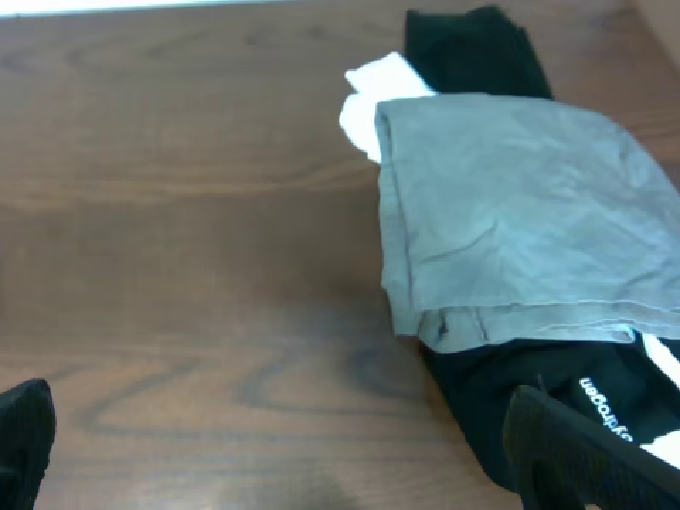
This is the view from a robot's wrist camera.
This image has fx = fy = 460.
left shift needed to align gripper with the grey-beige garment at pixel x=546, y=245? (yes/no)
No
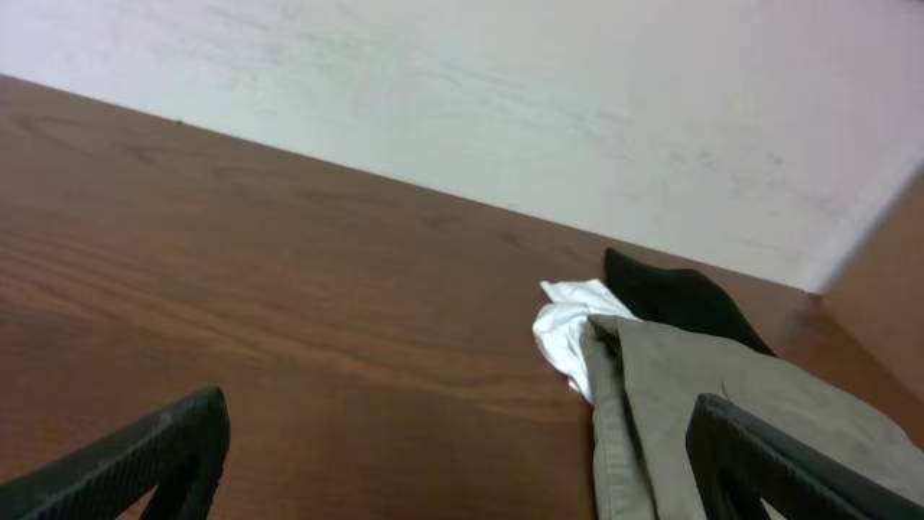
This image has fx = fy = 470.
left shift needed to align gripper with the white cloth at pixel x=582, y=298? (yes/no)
No
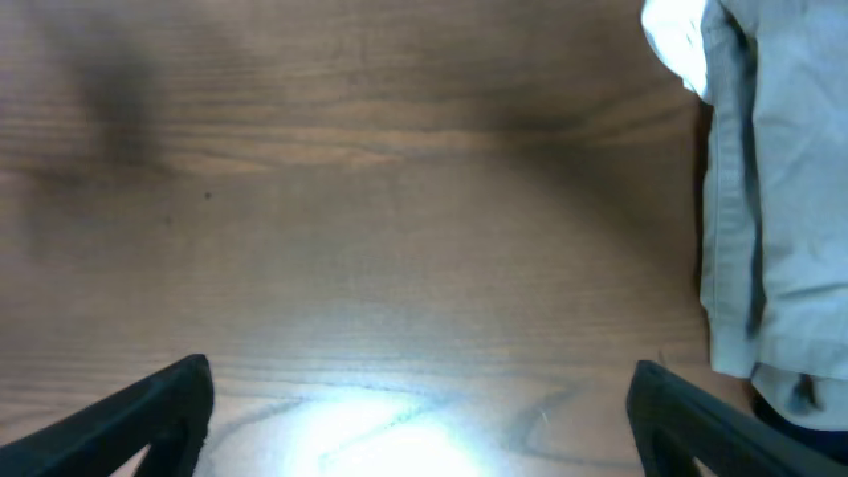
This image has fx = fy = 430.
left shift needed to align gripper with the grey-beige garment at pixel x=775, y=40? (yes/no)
No
